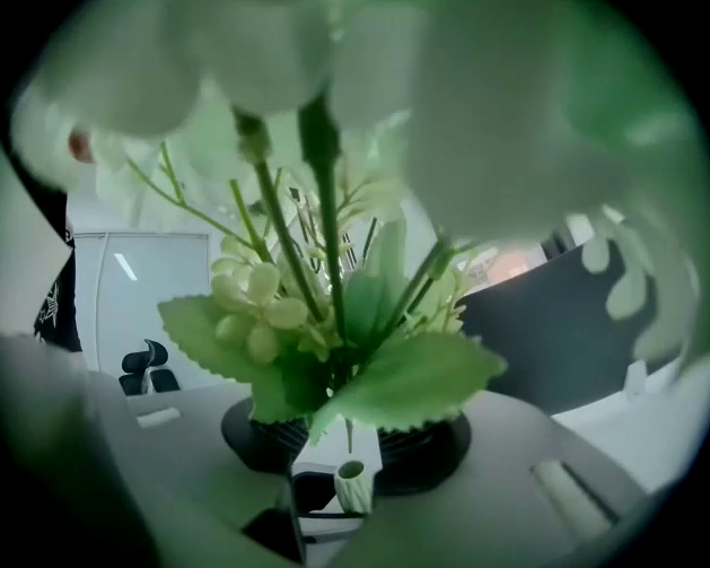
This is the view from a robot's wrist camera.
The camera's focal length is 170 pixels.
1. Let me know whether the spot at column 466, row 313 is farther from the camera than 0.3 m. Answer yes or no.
no
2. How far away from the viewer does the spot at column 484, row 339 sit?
0.207 m
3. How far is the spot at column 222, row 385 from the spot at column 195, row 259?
1.261 m
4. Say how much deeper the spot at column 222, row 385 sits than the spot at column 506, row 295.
0.929 m
